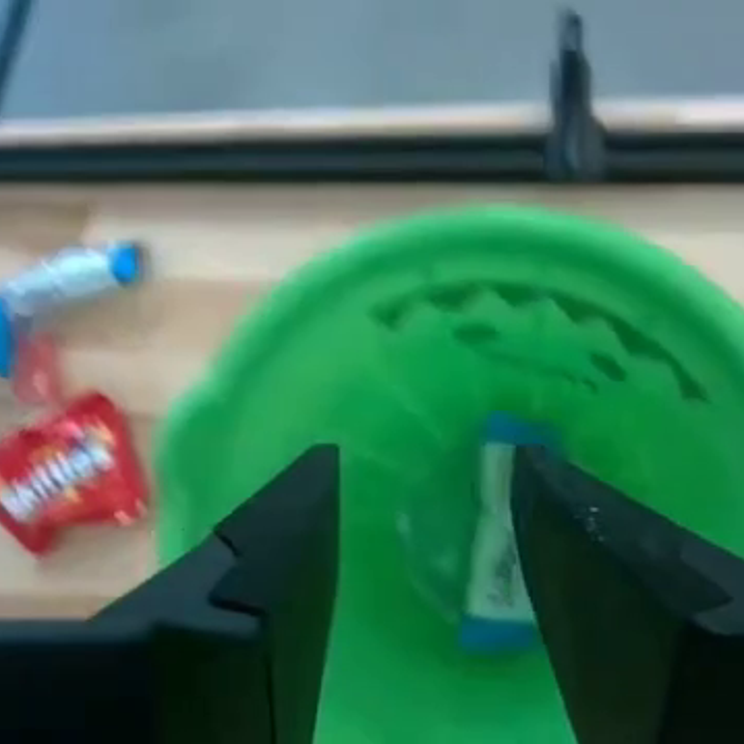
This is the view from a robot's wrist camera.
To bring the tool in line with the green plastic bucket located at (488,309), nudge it right.
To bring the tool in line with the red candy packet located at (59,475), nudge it left.
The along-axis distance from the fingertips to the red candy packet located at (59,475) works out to 19.4 cm.
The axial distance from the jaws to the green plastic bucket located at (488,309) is 11.7 cm.
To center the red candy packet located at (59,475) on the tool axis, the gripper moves 16.8 cm left and 10.9 cm down.
